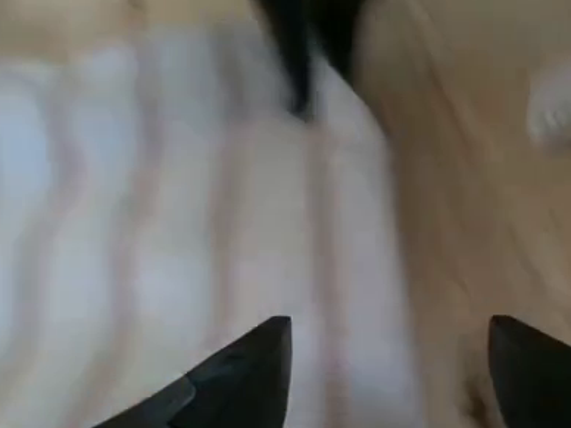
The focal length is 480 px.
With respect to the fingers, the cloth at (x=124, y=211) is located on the left.
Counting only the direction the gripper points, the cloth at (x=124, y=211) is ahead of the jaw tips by 8.1 cm.
